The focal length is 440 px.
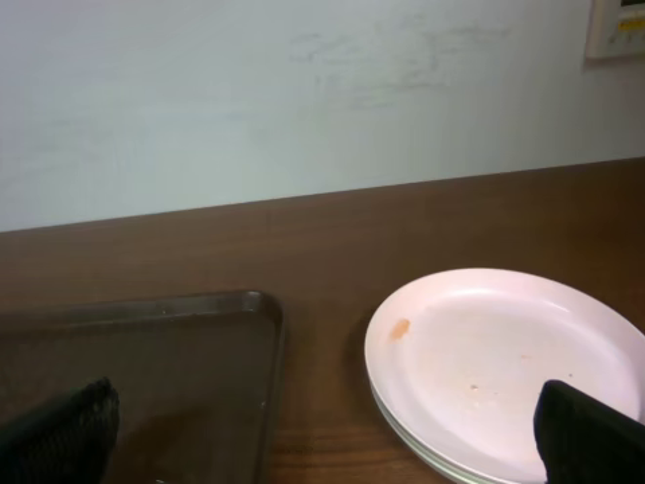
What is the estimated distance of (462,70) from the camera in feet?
1.748

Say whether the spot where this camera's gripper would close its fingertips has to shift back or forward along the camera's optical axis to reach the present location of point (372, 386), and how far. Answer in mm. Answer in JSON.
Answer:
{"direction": "forward", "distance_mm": 185}

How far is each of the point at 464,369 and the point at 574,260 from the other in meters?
0.191

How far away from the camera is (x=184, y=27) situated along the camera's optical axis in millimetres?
517

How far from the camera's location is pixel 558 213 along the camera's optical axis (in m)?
0.489

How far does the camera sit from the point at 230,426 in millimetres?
295

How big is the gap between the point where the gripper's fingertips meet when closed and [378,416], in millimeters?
216

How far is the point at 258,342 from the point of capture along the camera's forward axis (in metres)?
0.365

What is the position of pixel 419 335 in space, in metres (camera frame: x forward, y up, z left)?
(0.335, -0.072, -0.075)

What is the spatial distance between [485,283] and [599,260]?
13.5 cm

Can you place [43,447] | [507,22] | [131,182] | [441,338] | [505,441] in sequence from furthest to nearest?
[131,182], [507,22], [441,338], [505,441], [43,447]

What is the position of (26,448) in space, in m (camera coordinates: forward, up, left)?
(0.068, -0.032, 0.046)

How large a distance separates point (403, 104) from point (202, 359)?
394 mm

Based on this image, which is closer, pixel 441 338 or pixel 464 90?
pixel 441 338

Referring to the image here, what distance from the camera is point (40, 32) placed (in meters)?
0.524

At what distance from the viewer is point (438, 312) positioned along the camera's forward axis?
1.152 ft

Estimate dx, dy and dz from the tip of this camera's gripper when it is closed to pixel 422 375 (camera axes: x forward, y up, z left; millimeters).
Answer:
(207, -58, -70)

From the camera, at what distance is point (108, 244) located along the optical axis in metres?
0.580

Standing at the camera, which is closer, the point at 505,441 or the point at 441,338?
the point at 505,441

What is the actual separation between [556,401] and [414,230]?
418 millimetres

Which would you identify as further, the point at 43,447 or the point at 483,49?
the point at 483,49

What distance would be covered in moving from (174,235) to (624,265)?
1.657 feet

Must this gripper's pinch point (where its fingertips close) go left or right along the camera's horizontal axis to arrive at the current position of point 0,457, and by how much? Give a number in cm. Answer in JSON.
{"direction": "left", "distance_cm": 4.7}

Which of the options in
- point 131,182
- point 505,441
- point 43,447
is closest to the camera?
point 43,447

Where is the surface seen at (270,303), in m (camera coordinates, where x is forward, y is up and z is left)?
(0.398, -0.056, 0.047)

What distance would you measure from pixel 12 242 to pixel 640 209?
0.814 m

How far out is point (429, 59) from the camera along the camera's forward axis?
1.730 feet
